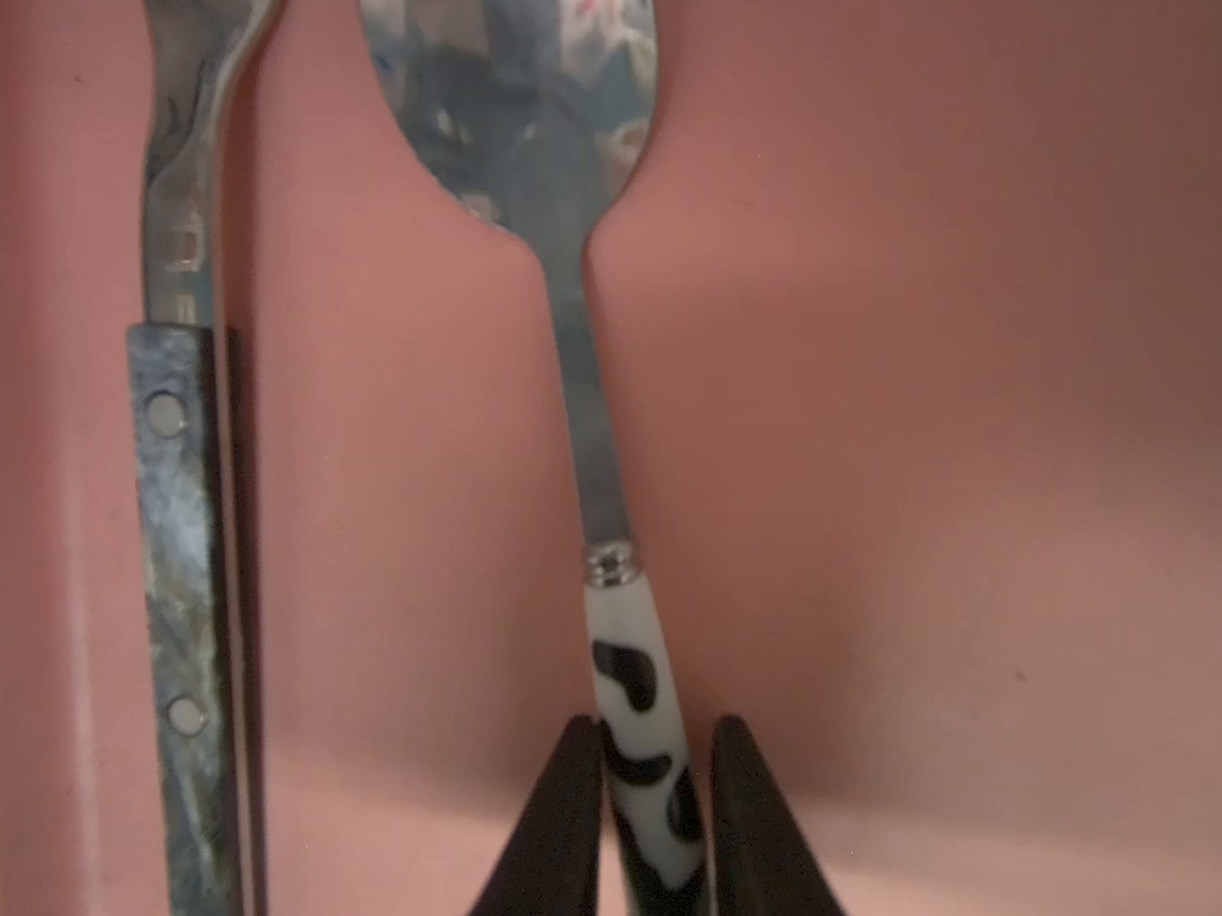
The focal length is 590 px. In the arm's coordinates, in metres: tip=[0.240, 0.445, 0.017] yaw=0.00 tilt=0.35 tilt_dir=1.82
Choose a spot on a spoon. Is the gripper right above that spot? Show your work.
Spoon: pixel (505, 6)
Going straight down, the gripper lands at: (656, 750)
Gap right in the picture ≈ -0.021 m
Gap up in the picture ≈ 0.103 m
Picture right, in the arm's axes = (cos(yaw), sin(yaw)) = (cos(0.00), sin(0.00)) = (1.000, 0.000)
Picture up, in the arm's axes = (-sin(yaw), cos(yaw)) = (0.000, 1.000)
Move = gap right · picture right + gap up · picture up = -0.021 · (1.000, 0.000) + 0.103 · (0.000, 1.000) = (-0.021, 0.103) m
Target = tip + move = (0.240, 0.445) + (-0.021, 0.103) = (0.219, 0.548) m
Length of the move = √((-0.021)² + 0.103²) = 0.105 m
Lined up (within 0.02 m)? 0.105 ≥ 0.02, so no
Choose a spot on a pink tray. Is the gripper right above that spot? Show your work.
Pink tray: pixel (1044, 269)
Going straight down, the gripper lands at: (656, 750)
Gap right in the picture ≈ 0.055 m
Gap up in the picture ≈ 0.071 m
Picture right, in the arm's axes = (cos(yaw), sin(yaw)) = (cos(0.00), sin(0.00)) = (1.000, 0.000)
Picture up, in the arm's axes = (-sin(yaw), cos(yaw)) = (0.000, 1.000)
Move = gap right · picture right + gap up · picture up = 0.055 · (1.000, 0.000) + 0.071 · (0.000, 1.000) = (0.055, 0.071) m
Target = tip + move = (0.240, 0.445) + (0.055, 0.071) = (0.295, 0.516) m
Length of the move = √(0.055² + 0.071²) = 0.090 m
Lined up (within 0.02 m)? 0.090 ≥ 0.02, so no
